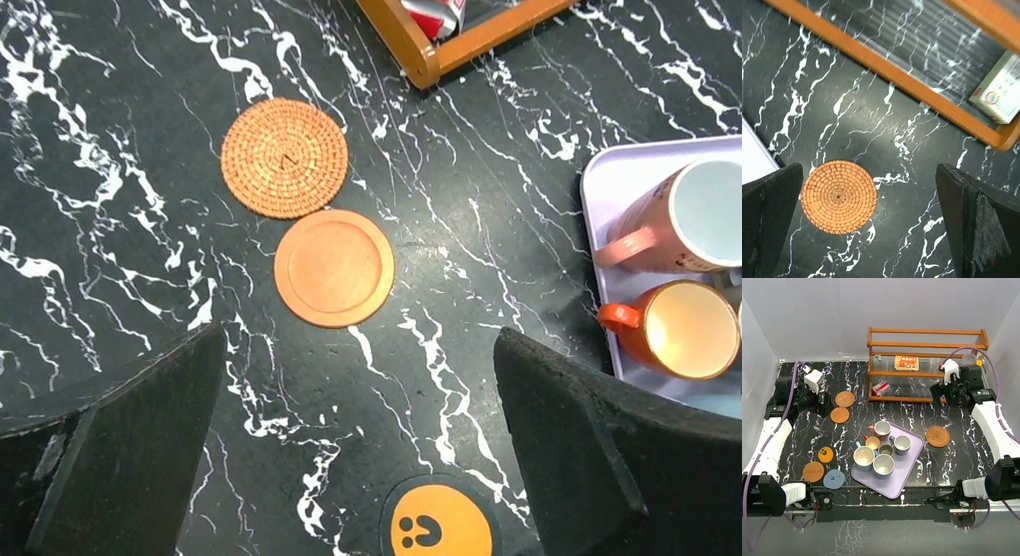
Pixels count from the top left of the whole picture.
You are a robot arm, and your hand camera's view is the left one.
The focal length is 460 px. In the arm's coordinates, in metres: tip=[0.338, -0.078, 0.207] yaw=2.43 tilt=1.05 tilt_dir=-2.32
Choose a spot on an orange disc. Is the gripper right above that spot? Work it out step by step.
Orange disc: at (334, 269)
Going straight down, the gripper lands at: (348, 353)
Offset right in the image ≈ -0.011 m
Offset up in the image ≈ 0.062 m
Image right, in the arm's axes = (cos(yaw), sin(yaw)) = (cos(2.43), sin(2.43)) = (-0.757, 0.653)
Image up, in the arm's axes = (-sin(yaw), cos(yaw)) = (-0.653, -0.757)
Move = offset right * image right + offset up * image up = -0.011 * (-0.757, 0.653) + 0.062 * (-0.653, -0.757) = (-0.032, -0.054) m
New position = tip + move = (0.338, -0.078) + (-0.032, -0.054) = (0.306, -0.132) m
Length of the move = sqrt((-0.032)^2 + (-0.054)^2) = 0.063 m
Lined up (within 0.02 m)? 0.063 >= 0.02, so no
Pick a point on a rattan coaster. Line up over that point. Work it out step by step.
Rattan coaster: at (283, 157)
Going straight down, the gripper lands at: (348, 353)
Offset right in the image ≈ -0.052 m
Offset up in the image ≈ 0.149 m
Image right, in the arm's axes = (cos(yaw), sin(yaw)) = (cos(2.43), sin(2.43)) = (-0.757, 0.653)
Image up, in the arm's axes = (-sin(yaw), cos(yaw)) = (-0.653, -0.757)
Move = offset right * image right + offset up * image up = -0.052 * (-0.757, 0.653) + 0.149 * (-0.653, -0.757) = (-0.058, -0.147) m
New position = tip + move = (0.338, -0.078) + (-0.058, -0.147) = (0.280, -0.225) m
Length of the move = sqrt((-0.058)^2 + (-0.147)^2) = 0.158 m
Lined up before the move (within 0.02 m)? 0.158 >= 0.02, so no
